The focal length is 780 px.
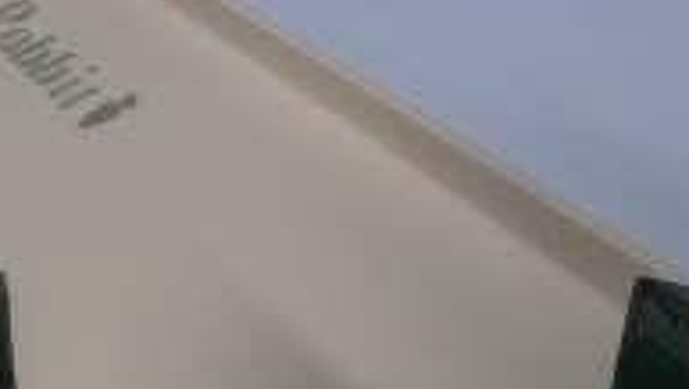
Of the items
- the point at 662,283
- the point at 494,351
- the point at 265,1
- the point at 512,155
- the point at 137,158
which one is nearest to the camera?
the point at 662,283

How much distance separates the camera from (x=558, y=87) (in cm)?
21.1

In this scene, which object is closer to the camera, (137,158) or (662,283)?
(662,283)

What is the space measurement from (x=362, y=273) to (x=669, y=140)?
0.078 m

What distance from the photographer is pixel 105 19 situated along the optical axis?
261 millimetres

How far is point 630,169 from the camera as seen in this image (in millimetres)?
193

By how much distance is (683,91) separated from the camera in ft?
0.669

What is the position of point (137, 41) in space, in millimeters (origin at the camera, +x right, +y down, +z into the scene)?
(-67, -50, 251)

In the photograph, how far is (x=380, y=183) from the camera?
0.201m

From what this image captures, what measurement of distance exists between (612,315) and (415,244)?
0.046m

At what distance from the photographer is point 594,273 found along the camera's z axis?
6.82 inches

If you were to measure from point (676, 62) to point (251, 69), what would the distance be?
111mm

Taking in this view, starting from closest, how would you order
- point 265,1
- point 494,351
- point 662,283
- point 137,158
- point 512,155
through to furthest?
point 662,283 < point 494,351 < point 512,155 < point 137,158 < point 265,1

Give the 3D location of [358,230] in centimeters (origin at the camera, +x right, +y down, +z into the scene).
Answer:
(0.3, 0.9, 19.4)

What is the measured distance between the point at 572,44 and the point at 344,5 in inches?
2.65

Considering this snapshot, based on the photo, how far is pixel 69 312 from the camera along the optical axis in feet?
0.641

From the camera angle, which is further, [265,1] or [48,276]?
[265,1]

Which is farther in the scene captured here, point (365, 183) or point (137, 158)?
point (137, 158)

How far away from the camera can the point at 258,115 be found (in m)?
0.222

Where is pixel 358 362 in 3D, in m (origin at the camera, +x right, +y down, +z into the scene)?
(0.003, 0.038, 0.174)

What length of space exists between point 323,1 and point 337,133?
55 mm

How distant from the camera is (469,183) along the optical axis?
0.191 m
